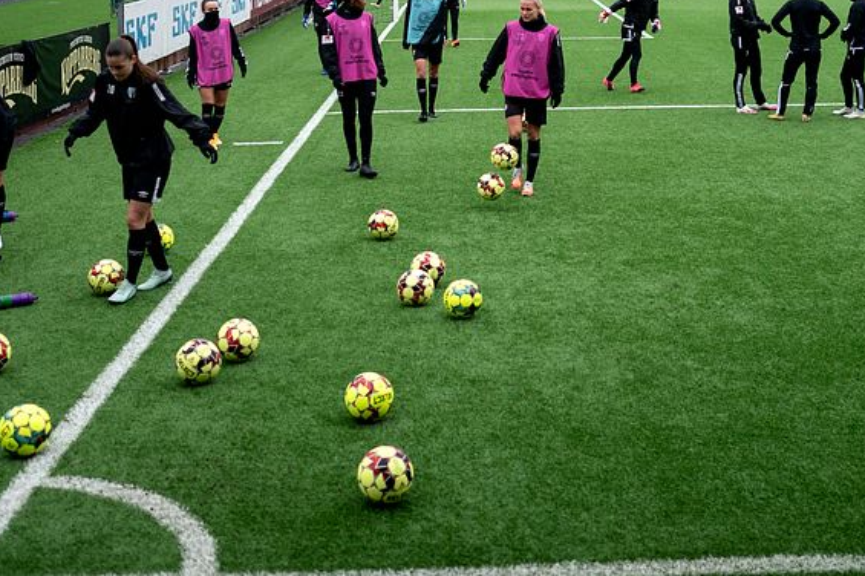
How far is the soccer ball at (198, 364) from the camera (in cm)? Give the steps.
Opposite edges: (174, 361), (223, 361)
Physical size ≈ 30.6 cm
Size in pixels = 223 − 174 = 49 px
Focal length ≈ 1310 px
Depth = focal length × physical size ÷ size in pixels = 1310 × 30.6 ÷ 49 = 818.1 cm
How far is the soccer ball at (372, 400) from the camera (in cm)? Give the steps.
Opposite edges: (342, 396), (395, 396)
Physical size ≈ 29.9 cm
Size in pixels = 395 − 342 = 53 px
Depth = focal length × physical size ÷ size in pixels = 1310 × 29.9 ÷ 53 = 739.0 cm
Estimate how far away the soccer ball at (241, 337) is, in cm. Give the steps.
Opposite edges: (216, 339), (261, 339)
Physical size ≈ 29.7 cm
Size in pixels = 261 − 216 = 45 px
Depth = focal length × physical size ÷ size in pixels = 1310 × 29.7 ÷ 45 = 864.6 cm
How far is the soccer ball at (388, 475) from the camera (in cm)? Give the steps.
Opposite edges: (385, 445), (385, 505)
Physical size ≈ 29.0 cm
Size in pixels = 505 − 445 = 60 px
Depth = focal length × physical size ÷ size in pixels = 1310 × 29.0 ÷ 60 = 633.2 cm
